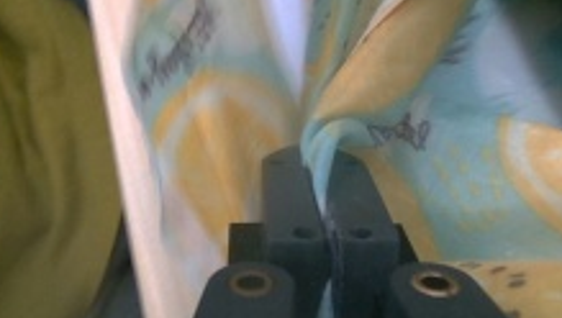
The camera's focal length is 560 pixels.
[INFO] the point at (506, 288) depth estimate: 10.1 centimeters
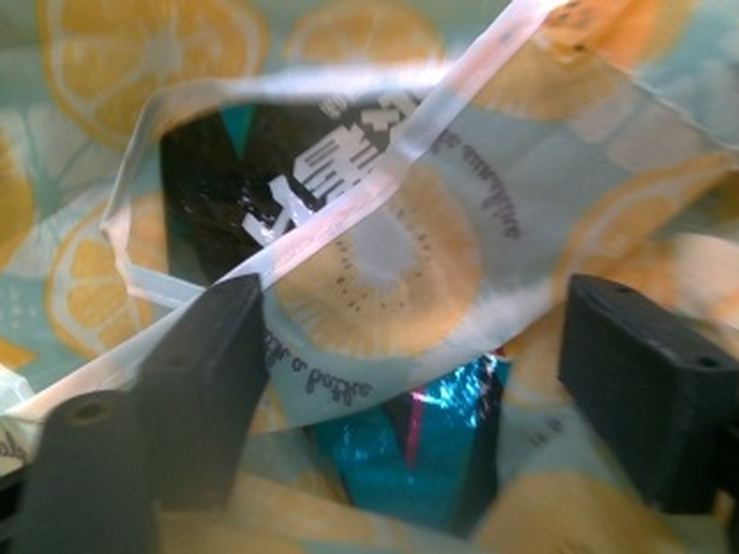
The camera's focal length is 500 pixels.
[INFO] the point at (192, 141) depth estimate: 14.0 centimeters
